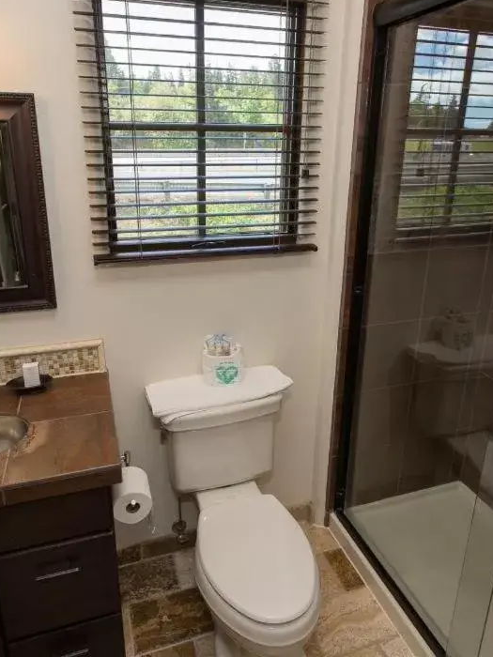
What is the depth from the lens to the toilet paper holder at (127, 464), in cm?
144.7
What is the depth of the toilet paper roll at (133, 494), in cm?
143.7
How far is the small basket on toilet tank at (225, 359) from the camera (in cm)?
168.1
